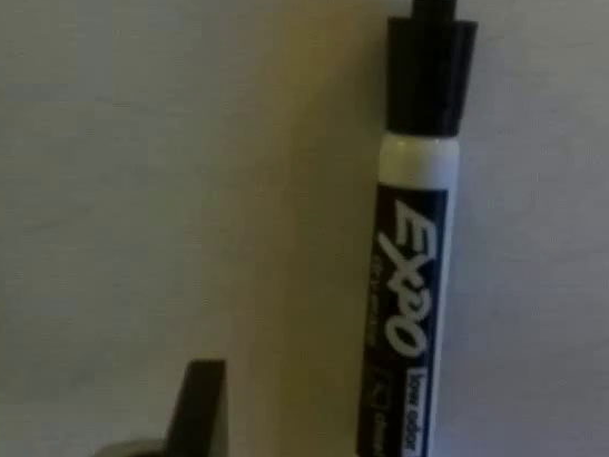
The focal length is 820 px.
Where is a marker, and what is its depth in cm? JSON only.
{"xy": [431, 38], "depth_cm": 16.6}
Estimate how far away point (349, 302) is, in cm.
19.7
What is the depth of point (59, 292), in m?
0.188
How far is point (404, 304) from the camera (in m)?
0.182
